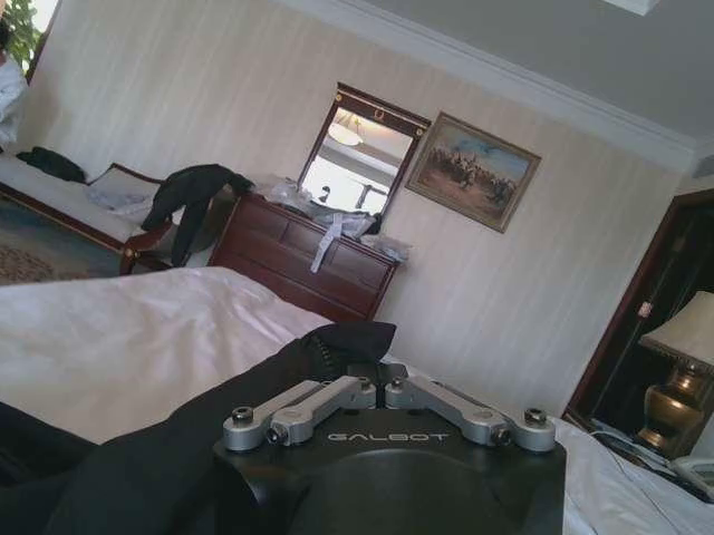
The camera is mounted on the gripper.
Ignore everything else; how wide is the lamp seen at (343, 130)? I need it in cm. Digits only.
22

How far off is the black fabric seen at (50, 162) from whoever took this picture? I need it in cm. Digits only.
327

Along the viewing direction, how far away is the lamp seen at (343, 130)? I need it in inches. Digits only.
128

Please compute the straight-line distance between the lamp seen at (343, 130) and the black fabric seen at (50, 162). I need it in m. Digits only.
2.22

